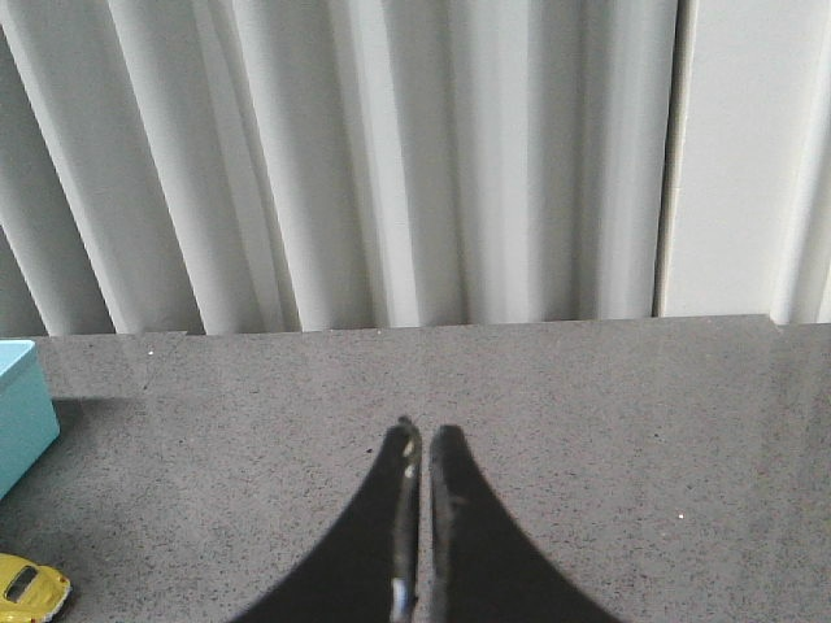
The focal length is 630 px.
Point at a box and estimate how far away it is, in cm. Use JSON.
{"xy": [27, 414], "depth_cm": 59.5}
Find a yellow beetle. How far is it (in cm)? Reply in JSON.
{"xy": [35, 589], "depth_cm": 45.0}
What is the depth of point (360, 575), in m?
0.070
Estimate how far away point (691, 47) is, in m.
0.583
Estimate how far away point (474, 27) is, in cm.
60.9
